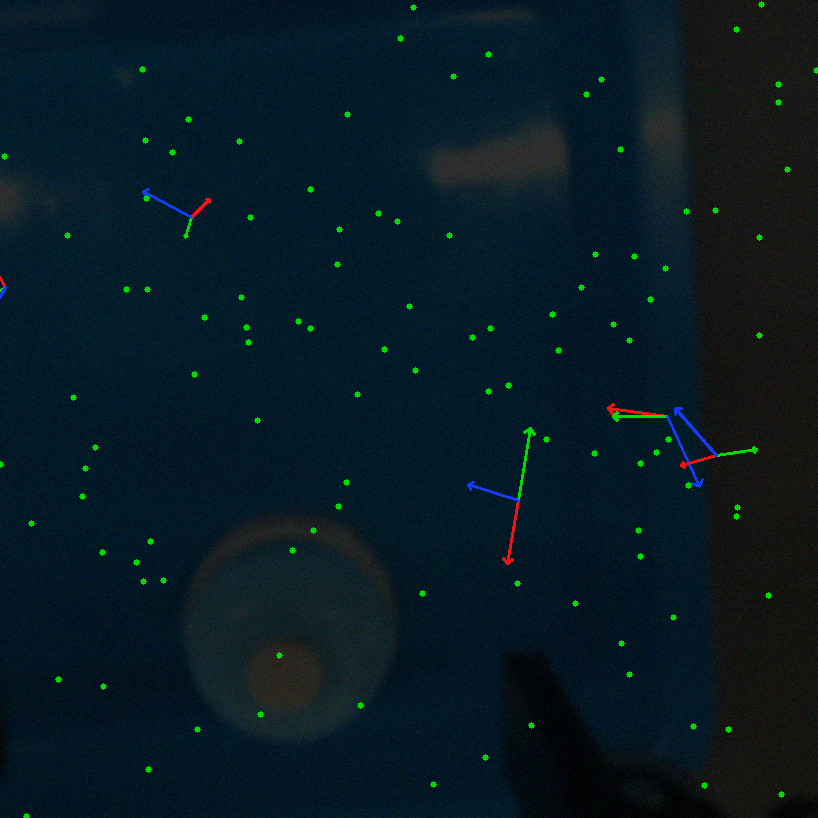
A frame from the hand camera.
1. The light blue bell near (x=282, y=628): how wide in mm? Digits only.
61
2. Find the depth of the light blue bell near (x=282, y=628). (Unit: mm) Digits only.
226
